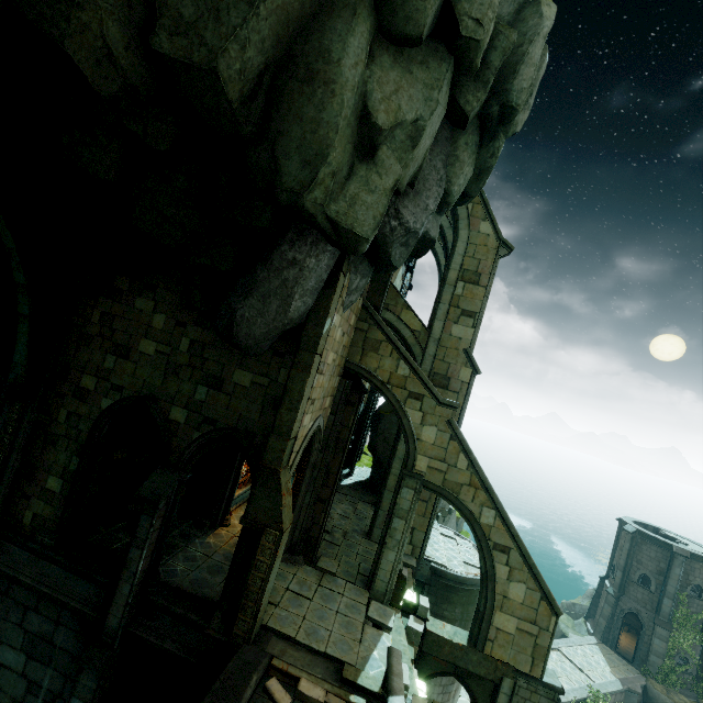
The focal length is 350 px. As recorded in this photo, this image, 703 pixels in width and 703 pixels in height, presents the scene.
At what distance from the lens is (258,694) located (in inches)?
317

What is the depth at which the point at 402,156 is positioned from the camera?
29.6 ft

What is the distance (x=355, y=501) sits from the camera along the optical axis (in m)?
21.2

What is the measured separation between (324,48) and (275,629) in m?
14.5

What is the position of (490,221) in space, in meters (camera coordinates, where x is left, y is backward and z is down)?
(-6.90, -17.45, -6.46)

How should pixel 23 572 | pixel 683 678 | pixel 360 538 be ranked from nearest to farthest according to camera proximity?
pixel 23 572
pixel 360 538
pixel 683 678

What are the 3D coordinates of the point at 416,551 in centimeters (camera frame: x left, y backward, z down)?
(-308, -1658, 945)

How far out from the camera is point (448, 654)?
12109 mm

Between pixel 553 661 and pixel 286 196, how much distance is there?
34.6 m

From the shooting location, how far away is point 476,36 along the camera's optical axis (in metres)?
8.57

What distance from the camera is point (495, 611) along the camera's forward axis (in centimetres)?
1205

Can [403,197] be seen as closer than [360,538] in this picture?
Yes

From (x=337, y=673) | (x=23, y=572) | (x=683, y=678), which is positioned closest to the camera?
(x=337, y=673)

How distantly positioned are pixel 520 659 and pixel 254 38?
18.7 metres

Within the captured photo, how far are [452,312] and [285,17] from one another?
42.7ft

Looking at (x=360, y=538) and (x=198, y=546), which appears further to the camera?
(x=360, y=538)

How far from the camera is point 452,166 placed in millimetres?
10945

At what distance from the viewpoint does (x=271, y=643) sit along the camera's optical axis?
947cm

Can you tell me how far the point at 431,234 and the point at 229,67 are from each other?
6963 mm

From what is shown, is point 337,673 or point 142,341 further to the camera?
point 142,341

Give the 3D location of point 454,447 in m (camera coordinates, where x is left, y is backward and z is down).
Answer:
(-3.73, -12.76, 3.49)

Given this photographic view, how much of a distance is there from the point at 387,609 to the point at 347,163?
1400 cm

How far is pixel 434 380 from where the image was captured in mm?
17188
